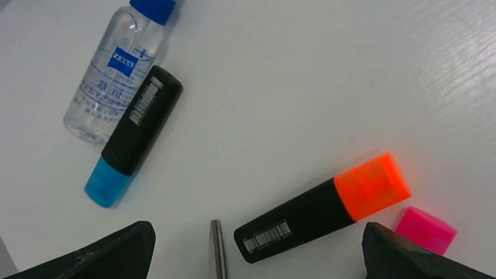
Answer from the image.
direction to move the pink-and-black marker near (424, 231) to reach the orange-and-black marker near (321, 207), left or right: left
Moving the blue cap near (153, 2) over to the orange-and-black marker near (321, 207) requires a horizontal shift in the frame to the right.
Shifting the light-blue cap near (109, 183) onto where the blue cap near (153, 2) is means going, along the camera's axes, 4.4 cm right, 10.3 cm up and 4.2 cm back.
The answer for where the pink-and-black marker near (424, 231) is vertically in the image relative to the blue cap near (153, 2) is down.
Toward the orange-and-black marker near (321, 207), the blue cap near (153, 2) must move in the image in this vertical direction: down.
